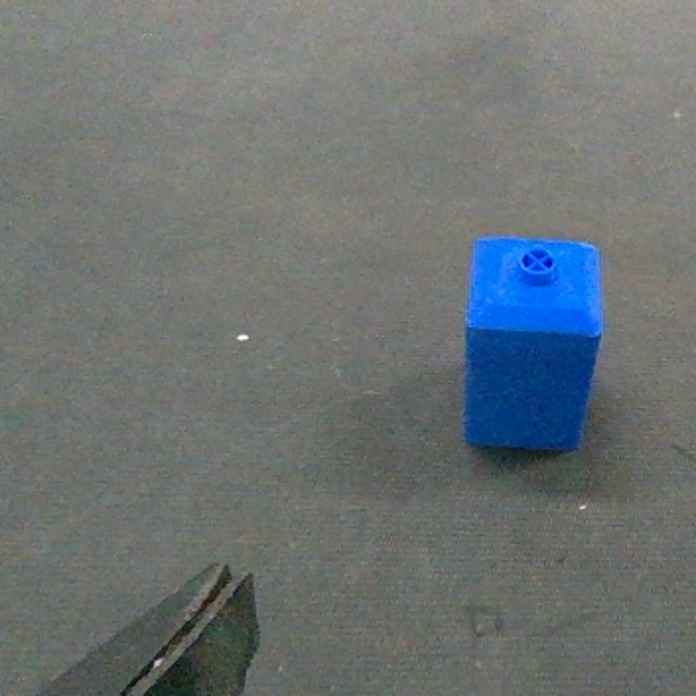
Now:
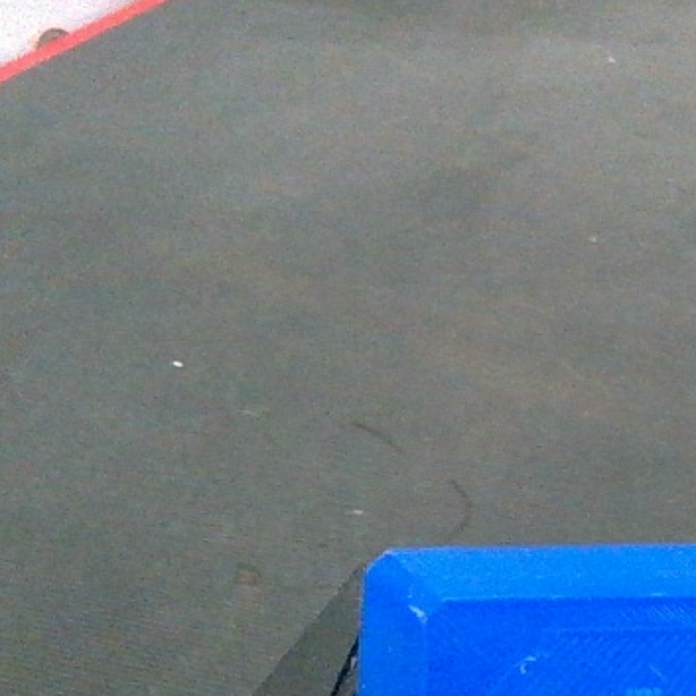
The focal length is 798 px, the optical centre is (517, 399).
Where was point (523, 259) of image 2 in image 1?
[606, 146]
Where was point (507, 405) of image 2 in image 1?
[686, 337]
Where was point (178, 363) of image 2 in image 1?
[242, 337]
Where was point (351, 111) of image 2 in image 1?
out of view
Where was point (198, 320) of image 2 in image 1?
[239, 271]
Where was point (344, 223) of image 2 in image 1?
[365, 120]
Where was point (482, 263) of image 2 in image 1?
[561, 156]
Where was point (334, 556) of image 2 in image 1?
[583, 575]
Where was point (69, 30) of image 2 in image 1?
out of view
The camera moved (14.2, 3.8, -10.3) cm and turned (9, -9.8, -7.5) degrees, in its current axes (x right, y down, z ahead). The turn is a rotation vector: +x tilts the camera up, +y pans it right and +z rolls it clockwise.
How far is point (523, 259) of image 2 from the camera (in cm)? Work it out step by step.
In image 1: (606, 146)
Lens distortion: small
Corrected for the turn = (606, 146) rotated by (-9, 9.8, 7.5) degrees = (767, 294)
Disparity in x = 767 − 523 = 244 px
Pixels from centre = 767 − 517 = 250 px
Depth = (focal length × move right − pixels from centre × move ahead) / disparity = (798 × 14.2 − 250 × (-10.3)) / 244 = (11331.6 − (-2575)) / 244 = 13906.6 / 244 = 57.0 cm
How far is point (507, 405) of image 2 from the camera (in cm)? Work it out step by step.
In image 1: (686, 337)
Lens distortion: small
Corrected for the turn = (686, 337) rotated by (-9, 9.8, 7.5) degrees = (835, 496)
Disparity in x = 835 − 507 = 328 px
Pixels from centre = 835 − 517 = 318 px
Depth = (focal length × move right − pixels from centre × move ahead) / disparity = (798 × 14.2 − 318 × (-10.3)) / 328 = (11331.6 − (-3275.4)) / 328 = 14607 / 328 = 44.5 cm
